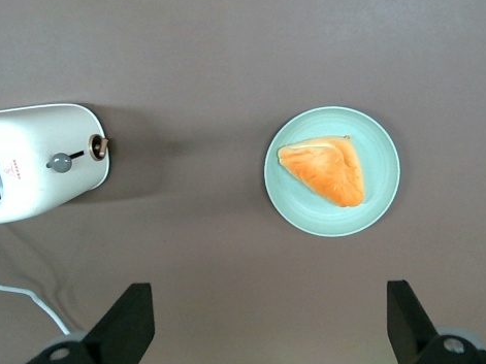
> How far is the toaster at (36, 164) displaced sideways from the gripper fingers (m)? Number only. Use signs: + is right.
-0.300
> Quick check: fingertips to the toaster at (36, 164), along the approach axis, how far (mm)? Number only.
308
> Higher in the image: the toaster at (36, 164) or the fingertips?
the toaster at (36, 164)
